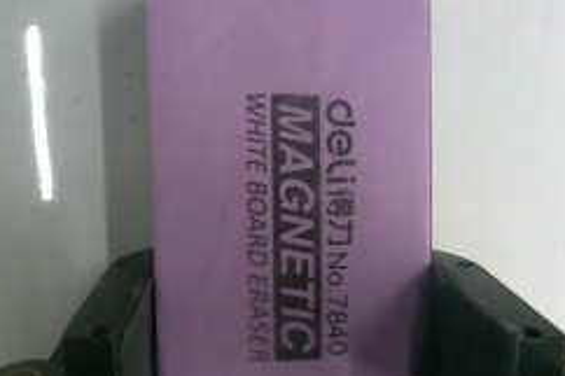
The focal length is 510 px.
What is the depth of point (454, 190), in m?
0.159
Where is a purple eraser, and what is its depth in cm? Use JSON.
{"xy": [290, 64], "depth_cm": 8.9}
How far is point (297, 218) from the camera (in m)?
0.090
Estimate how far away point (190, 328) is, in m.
0.090
